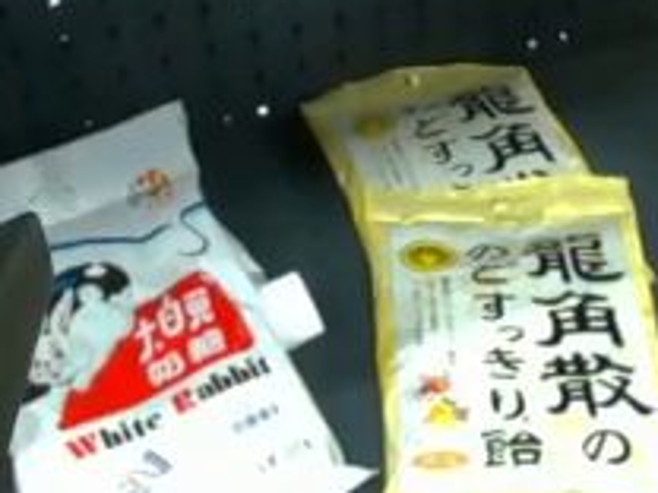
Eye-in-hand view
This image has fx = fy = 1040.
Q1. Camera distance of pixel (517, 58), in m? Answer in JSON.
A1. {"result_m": 0.633}

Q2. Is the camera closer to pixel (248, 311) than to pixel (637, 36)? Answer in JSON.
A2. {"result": true}

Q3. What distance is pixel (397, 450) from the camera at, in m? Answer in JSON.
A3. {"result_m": 0.420}

